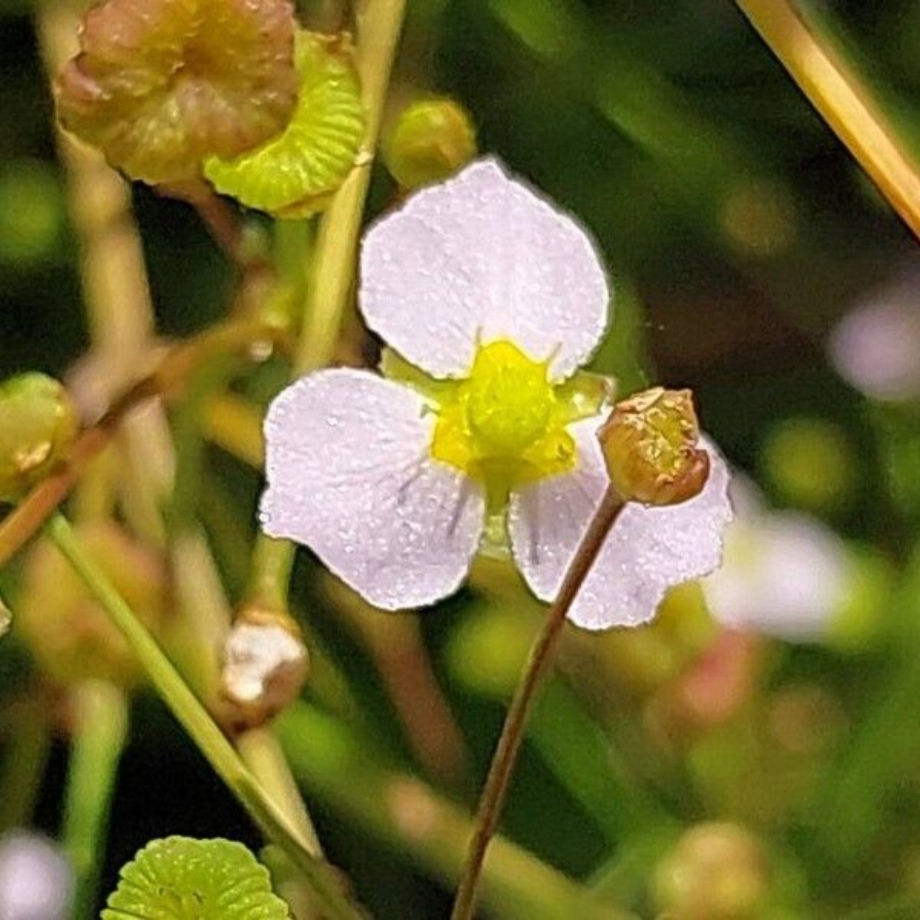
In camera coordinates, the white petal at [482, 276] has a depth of 6.9cm.
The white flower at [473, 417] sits 6.9cm from the camera.
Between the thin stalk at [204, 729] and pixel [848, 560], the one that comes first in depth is the thin stalk at [204, 729].
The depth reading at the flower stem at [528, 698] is 6.5cm.
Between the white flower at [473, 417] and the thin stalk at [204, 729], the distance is 0.9cm.
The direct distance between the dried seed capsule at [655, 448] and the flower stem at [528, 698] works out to 0.6cm.
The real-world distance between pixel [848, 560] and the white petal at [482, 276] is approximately 3.0cm.
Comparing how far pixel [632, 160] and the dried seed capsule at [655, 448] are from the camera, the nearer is the dried seed capsule at [655, 448].
